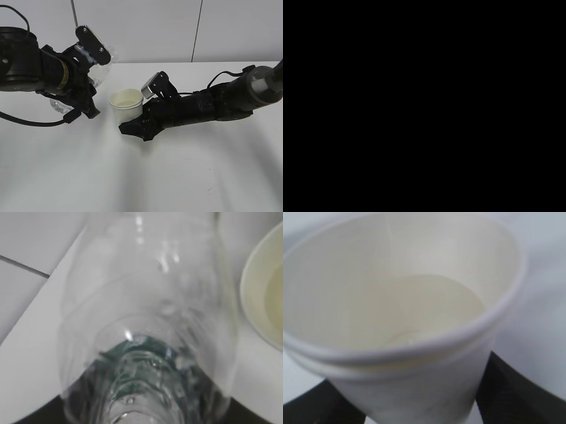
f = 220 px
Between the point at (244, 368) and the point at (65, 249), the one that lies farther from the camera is the point at (65, 249).
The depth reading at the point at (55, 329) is 37.2 cm.
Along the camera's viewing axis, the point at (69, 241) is 39.8 cm out.
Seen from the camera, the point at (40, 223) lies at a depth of 35.1 cm.
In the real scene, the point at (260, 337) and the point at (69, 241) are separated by 34.3 cm, point to point.
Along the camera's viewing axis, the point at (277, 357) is 20.3 cm out.
